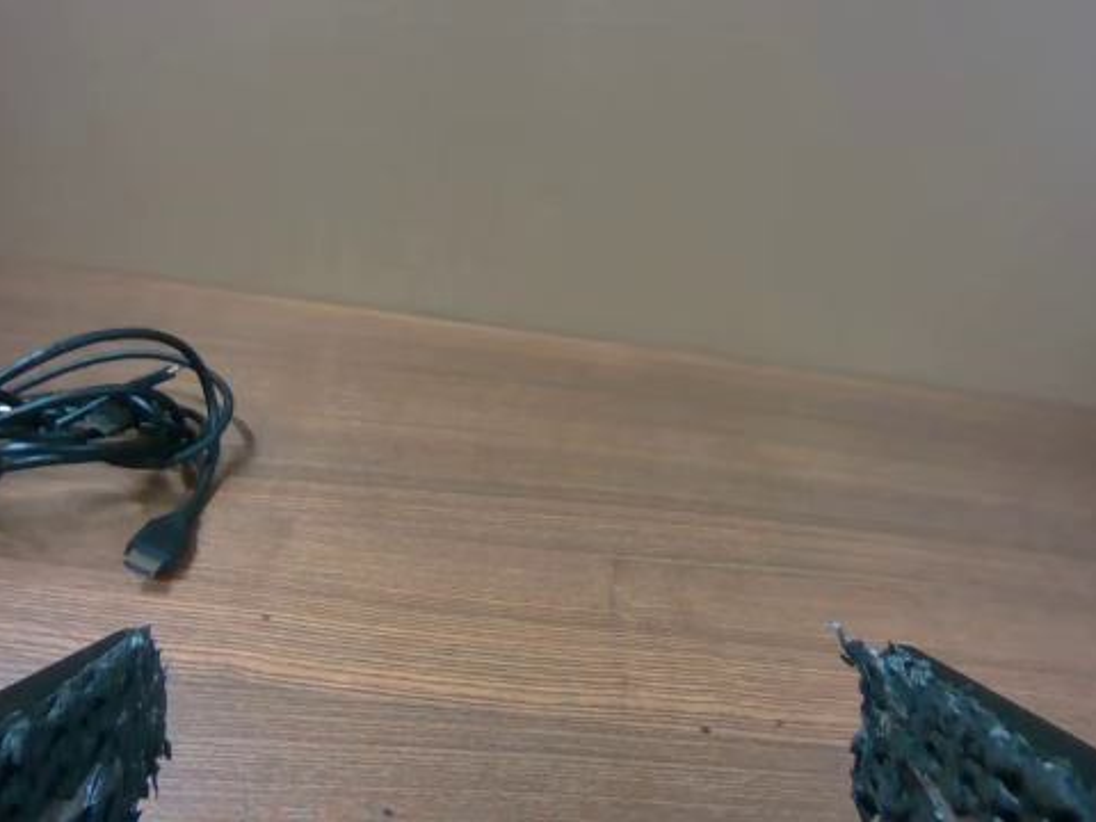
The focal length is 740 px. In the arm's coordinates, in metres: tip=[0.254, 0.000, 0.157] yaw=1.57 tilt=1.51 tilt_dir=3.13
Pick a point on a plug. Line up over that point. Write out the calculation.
Plug: pixel (163, 540)
Going straight down, the gripper lands: below the picture
Offset right in the picture ≈ -0.141 m
Offset up in the picture ≈ 0.193 m
Picture right, in the arm's axes = (cos(yaw), sin(yaw)) = (cos(1.57), sin(1.57)) = (0.001, 1.000)
Picture up, in the arm's axes = (-sin(yaw), cos(yaw)) = (-1.000, 0.001)
Move = offset right · picture right + offset up · picture up = -0.141 · (0.001, 1.000) + 0.193 · (-1.000, 0.001) = (-0.193, -0.141) m
Goal = tip + move = (0.254, 0.000) + (-0.193, -0.141) = (0.061, -0.141) m
Distance to move = √((-0.193)² + (-0.141)²) = 0.239 m
Lined up to begin with (within 0.02 m)? 0.239 ≥ 0.02, so no
